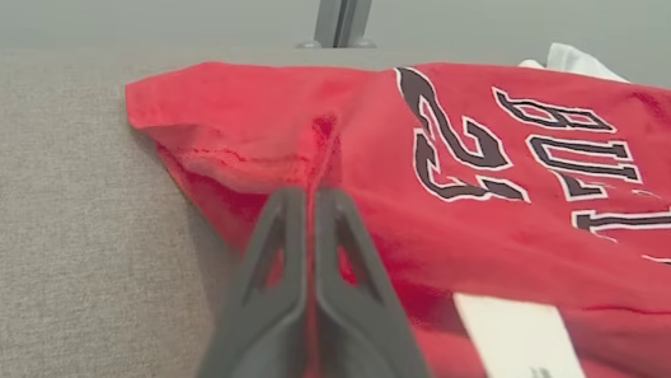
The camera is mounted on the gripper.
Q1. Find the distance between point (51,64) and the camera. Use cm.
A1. 36.8cm

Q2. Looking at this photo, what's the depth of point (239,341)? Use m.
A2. 0.075m

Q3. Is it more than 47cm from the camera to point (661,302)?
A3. nope

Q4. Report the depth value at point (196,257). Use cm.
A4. 24.8cm

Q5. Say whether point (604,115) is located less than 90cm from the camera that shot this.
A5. yep

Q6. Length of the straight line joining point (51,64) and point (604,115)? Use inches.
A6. 13.1in

